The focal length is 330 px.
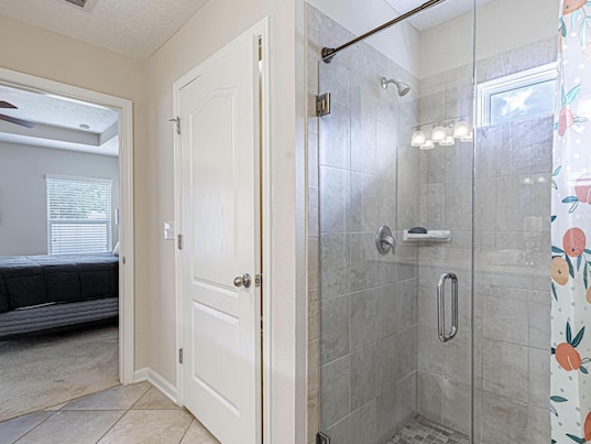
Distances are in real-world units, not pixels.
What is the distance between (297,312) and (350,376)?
51 cm

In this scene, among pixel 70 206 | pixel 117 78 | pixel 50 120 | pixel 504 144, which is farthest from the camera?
pixel 70 206

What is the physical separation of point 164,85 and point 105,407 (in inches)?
89.8

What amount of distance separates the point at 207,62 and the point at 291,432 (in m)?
2.01

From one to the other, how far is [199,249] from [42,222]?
5496 millimetres

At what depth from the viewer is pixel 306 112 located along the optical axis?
1.50 metres

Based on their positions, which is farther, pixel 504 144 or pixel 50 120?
pixel 50 120

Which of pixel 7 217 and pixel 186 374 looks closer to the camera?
pixel 186 374

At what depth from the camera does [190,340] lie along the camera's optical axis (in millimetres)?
2146

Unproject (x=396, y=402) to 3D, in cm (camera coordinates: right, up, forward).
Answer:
(58, -102, 183)

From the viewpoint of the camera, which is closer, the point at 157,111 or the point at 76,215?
the point at 157,111

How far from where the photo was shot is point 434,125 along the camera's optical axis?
1754 mm

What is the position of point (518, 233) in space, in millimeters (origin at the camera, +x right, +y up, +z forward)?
(1140, -56, 1615)

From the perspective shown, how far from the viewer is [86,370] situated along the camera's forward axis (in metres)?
2.89

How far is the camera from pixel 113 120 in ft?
15.8

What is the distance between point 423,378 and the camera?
1.87 metres

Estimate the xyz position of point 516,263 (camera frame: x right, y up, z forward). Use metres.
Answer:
(1.14, -0.22, 1.64)

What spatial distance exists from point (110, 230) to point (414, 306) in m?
6.51

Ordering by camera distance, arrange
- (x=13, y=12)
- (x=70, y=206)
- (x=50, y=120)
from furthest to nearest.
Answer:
1. (x=70, y=206)
2. (x=50, y=120)
3. (x=13, y=12)

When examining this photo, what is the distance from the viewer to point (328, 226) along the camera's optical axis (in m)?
1.59

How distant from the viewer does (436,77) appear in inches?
70.3

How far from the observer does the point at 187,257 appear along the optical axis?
218cm

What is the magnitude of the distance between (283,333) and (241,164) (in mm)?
848
